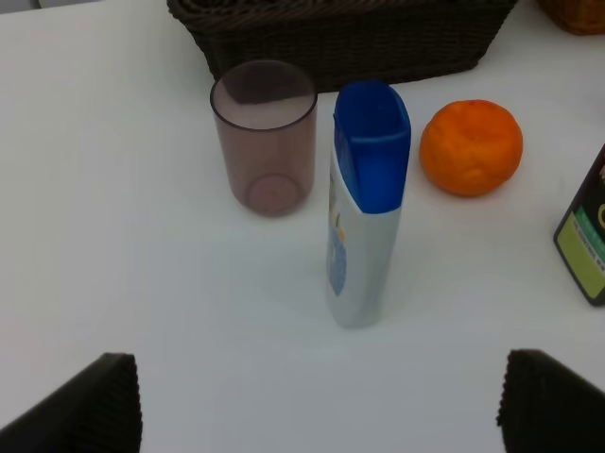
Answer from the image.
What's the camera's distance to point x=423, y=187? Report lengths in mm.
455 millimetres or so.
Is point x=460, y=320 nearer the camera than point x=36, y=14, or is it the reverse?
The nearer one is point x=460, y=320.
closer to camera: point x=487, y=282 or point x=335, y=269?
That's point x=335, y=269.
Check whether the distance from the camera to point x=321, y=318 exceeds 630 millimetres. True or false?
False
